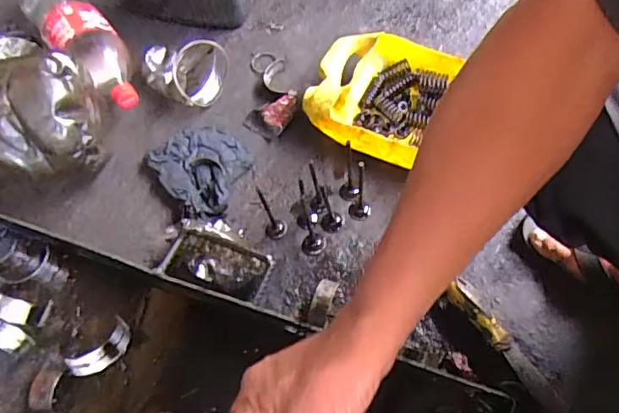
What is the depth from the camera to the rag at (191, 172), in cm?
70.8
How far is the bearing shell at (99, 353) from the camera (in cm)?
58.9
